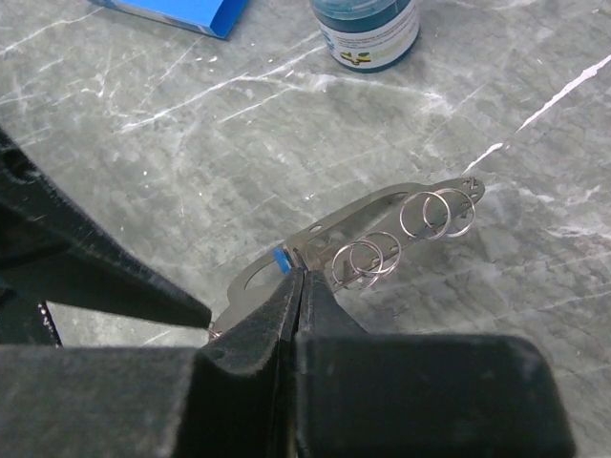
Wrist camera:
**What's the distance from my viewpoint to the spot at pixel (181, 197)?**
about 0.300 m

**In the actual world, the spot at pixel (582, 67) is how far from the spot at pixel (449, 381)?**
about 0.276 m

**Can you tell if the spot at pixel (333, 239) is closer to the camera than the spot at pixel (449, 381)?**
no

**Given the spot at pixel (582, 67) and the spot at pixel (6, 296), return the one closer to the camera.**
the spot at pixel (582, 67)

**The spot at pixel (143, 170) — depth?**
about 0.317 m

